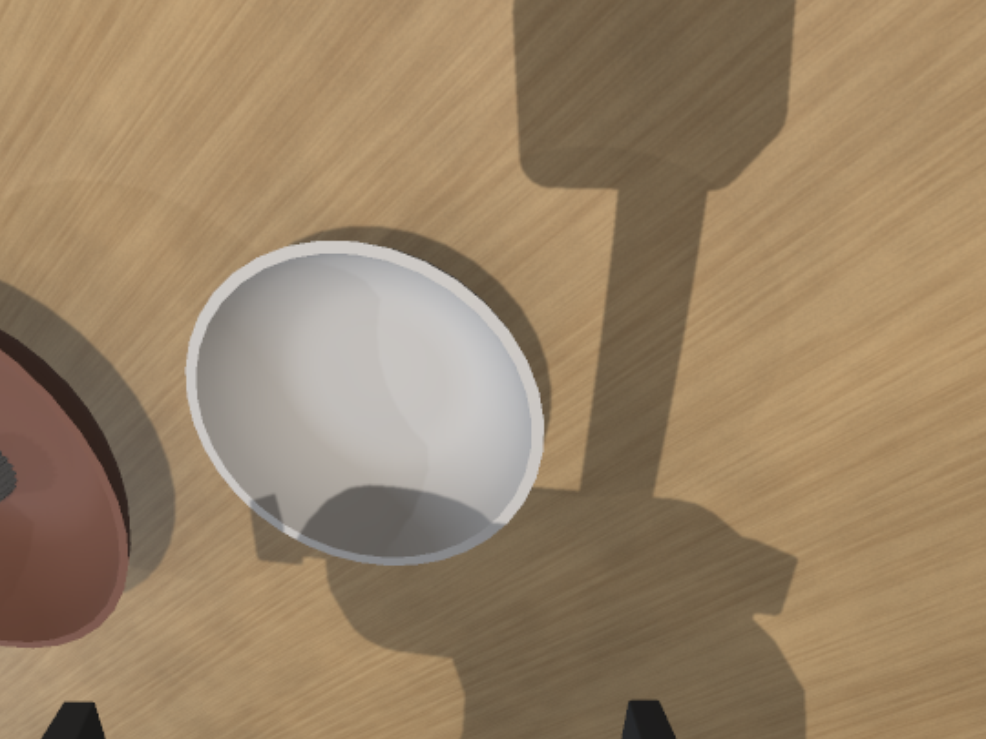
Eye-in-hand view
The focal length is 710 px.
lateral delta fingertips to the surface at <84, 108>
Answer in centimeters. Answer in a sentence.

With respect to the gripper tips, the lateral displacement of the surface at <84, 108> is 8.0 centimetres left.

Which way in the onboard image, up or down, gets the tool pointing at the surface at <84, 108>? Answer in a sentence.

In the camera picture, the vertical way to aim at the surface at <84, 108> is up.

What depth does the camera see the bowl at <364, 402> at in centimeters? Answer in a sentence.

The distance from the camera to the bowl at <364, 402> comes out to 20.9 centimetres.

